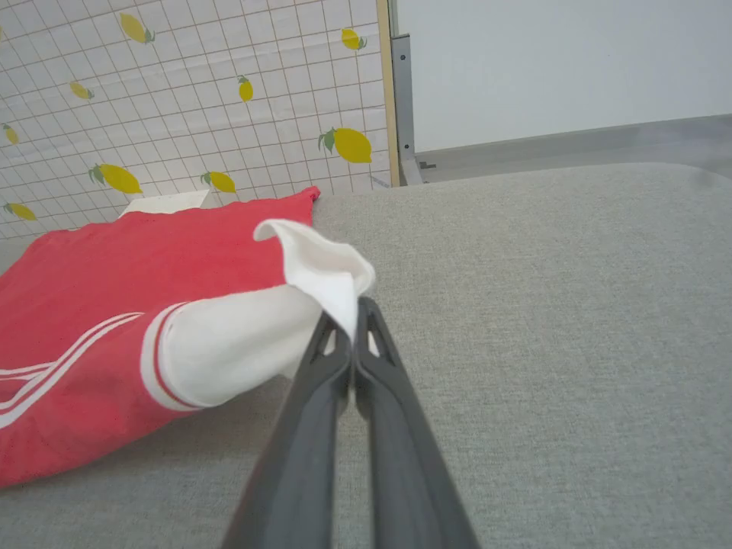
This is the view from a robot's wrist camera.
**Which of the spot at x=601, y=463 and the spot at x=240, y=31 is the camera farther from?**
the spot at x=240, y=31

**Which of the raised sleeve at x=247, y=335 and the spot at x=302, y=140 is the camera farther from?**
the spot at x=302, y=140

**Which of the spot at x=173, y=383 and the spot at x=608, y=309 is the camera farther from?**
the spot at x=608, y=309

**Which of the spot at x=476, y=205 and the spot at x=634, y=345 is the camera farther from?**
the spot at x=476, y=205

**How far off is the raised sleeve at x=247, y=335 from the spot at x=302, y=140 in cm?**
79.6 cm

